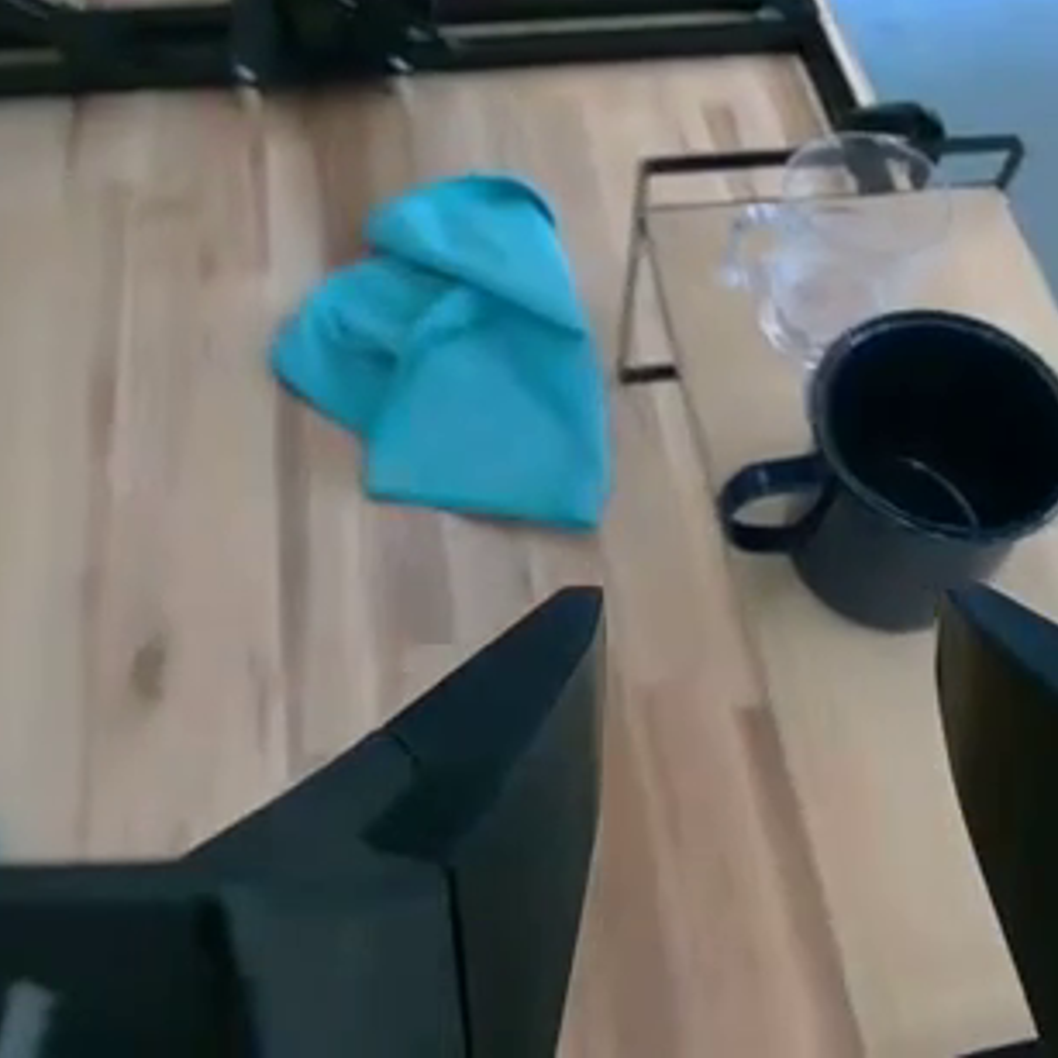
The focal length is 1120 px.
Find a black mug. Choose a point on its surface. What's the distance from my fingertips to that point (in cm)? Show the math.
Where the fingertips would meet: pixel (787, 630), depth ≈ 10.9 cm
Black mug: pixel (939, 456), depth ≈ 46.8 cm
Forward = object depth − fingertip depth = 46.8 − 10.9 = 35.9 cm
Right of the fingertips ≈ 9.8 cm
Down from the fingertips ≈ -1.2 cm
Straight-line distance = √(forward² + right² + down²) = √(35.9² + 9.8² + (-1.2)²) = 37.2 cm
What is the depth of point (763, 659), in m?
0.44
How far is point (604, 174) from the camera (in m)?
0.80
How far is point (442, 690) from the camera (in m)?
0.08
